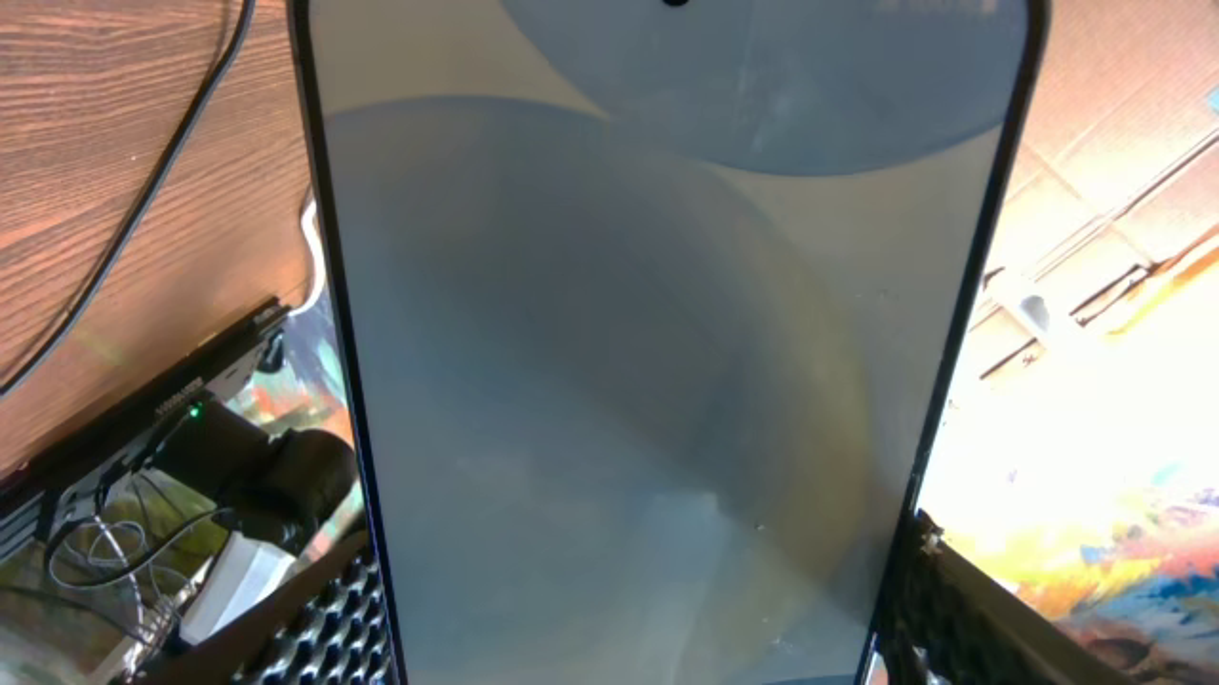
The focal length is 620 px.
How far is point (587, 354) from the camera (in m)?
0.073
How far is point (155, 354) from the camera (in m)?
0.432
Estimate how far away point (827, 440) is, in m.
0.077
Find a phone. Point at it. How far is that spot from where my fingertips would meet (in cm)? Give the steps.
Where the fingertips would meet: pixel (604, 562), depth ≈ 9.5 cm
Phone: pixel (661, 191), depth ≈ 6.6 cm
Ahead = object depth - fingertip depth = 6.6 - 9.5 = -2.9 cm
Right of the fingertips ≈ 0.6 cm
Down from the fingertips ≈ -5.0 cm
Straight-line distance = sqrt(ahead^2 + right^2 + down^2) = sqrt((-2.9)^2 + 0.6^2 + (-5.0)^2) = 5.8 cm
